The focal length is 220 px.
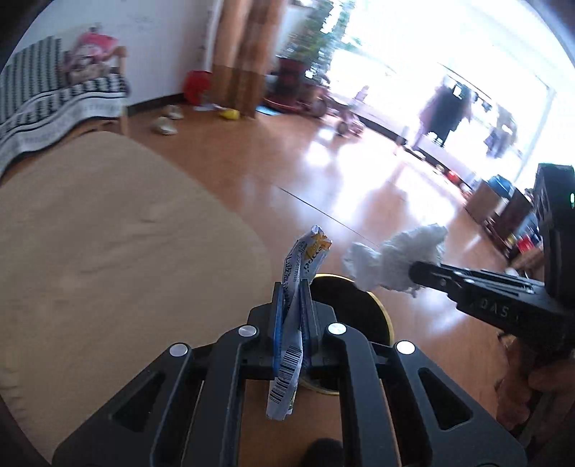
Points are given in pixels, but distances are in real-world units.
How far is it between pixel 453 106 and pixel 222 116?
7.176 feet

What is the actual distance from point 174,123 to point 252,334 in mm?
1765

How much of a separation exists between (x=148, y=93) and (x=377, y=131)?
8.959 ft

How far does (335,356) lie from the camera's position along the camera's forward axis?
0.216 feet

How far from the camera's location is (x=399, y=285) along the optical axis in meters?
0.171

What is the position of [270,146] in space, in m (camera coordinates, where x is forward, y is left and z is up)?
(1.387, 0.117, 0.579)

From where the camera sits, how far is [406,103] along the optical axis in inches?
83.57

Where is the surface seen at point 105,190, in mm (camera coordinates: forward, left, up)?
(202, 229, 53)

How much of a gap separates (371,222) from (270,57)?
1.521m

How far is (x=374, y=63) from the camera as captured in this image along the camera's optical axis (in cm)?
193.6

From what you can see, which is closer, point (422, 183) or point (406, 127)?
point (422, 183)

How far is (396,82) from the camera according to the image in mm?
1987

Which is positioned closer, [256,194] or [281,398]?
[281,398]

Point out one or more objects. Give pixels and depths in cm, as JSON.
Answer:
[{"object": "twisted snack wrapper", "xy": [300, 273], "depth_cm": 12.6}, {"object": "tissue", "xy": [392, 259], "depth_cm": 17.0}]

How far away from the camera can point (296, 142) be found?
153.8 centimetres

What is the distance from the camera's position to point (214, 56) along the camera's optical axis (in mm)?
1464

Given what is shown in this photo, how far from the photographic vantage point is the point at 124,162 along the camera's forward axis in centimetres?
24.7

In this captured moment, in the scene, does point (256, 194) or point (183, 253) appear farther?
point (256, 194)
